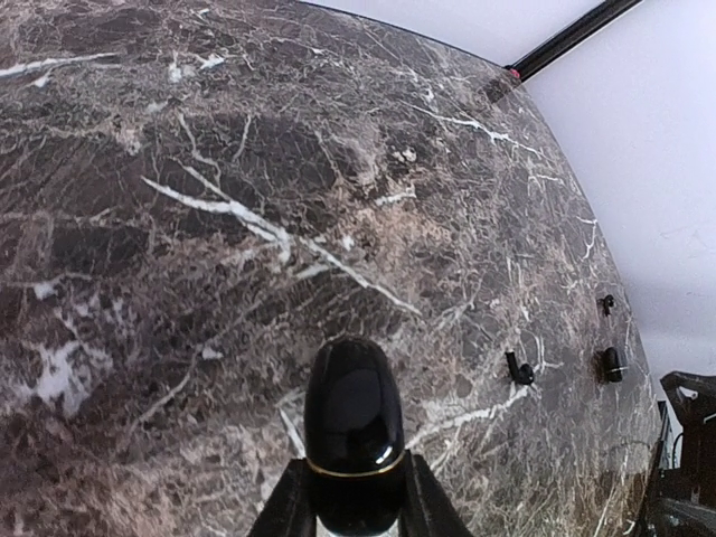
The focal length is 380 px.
Question: what is distance of the spot at pixel (580, 421) to the camera
Report lengths in centimetres. Just the number.
Answer: 31.0

Question: what is distance of the spot at pixel (660, 278) to the camera
Report lengths in centimetres. Just the number.
Answer: 54.1

Question: what is distance of the spot at pixel (366, 222) to the camera
Report lengths in centimetres. Just the number.
Answer: 23.0

Question: what is distance of the spot at pixel (253, 52) to the camera
Report lengths in centimetres. Just the number.
Answer: 22.6

Question: what is distance of the spot at pixel (236, 302) to the camera
Report lengths in centimetres. Just the number.
Answer: 16.6

